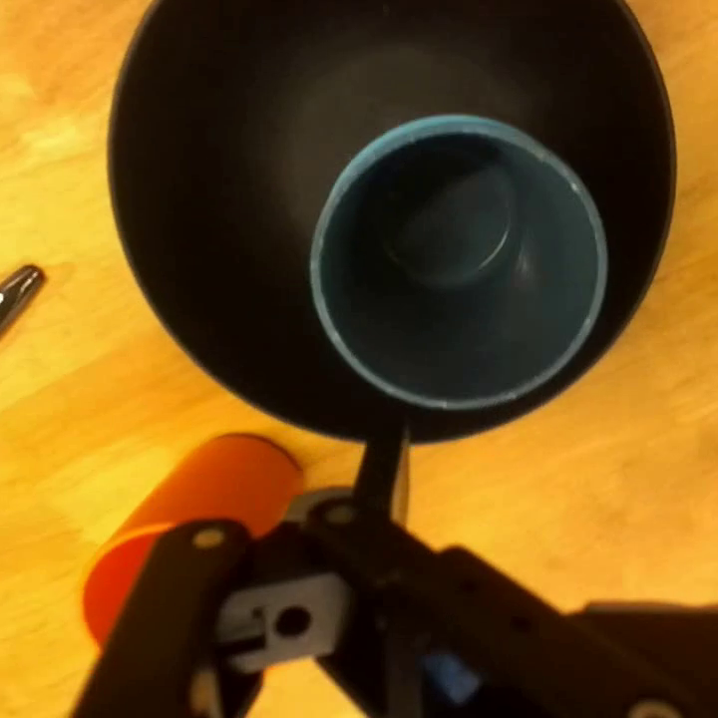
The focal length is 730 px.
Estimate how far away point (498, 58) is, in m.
0.261
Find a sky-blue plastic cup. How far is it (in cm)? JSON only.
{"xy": [460, 267], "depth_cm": 29.1}
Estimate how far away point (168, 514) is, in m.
0.252
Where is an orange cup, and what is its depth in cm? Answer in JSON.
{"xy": [234, 482], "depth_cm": 28.2}
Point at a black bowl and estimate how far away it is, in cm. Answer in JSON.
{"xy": [265, 86], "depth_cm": 25.5}
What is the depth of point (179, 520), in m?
0.246
